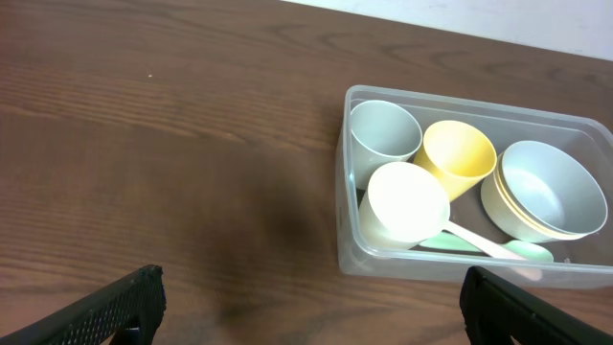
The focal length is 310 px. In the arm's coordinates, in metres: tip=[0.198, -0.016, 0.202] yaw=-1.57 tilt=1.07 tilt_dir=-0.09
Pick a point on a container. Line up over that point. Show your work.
Container: pixel (579, 269)
Where the gripper would land: below the picture
Gap right in the picture ≈ 0.243 m
Gap up in the picture ≈ 0.055 m
Picture right, in the arm's axes = (cos(yaw), sin(yaw)) = (cos(-1.57), sin(-1.57)) = (0.001, -1.000)
Picture up, in the arm's axes = (-sin(yaw), cos(yaw)) = (1.000, 0.001)
Move = gap right · picture right + gap up · picture up = 0.243 · (0.001, -1.000) + 0.055 · (1.000, 0.001) = (0.055, -0.243) m
Target = tip + move = (0.198, -0.016) + (0.055, -0.243) = (0.253, -0.259) m
Distance to move = √(0.055² + (-0.243)²) = 0.249 m
Lined up before moving (within 0.02 m)? 0.249 ≥ 0.02, so no
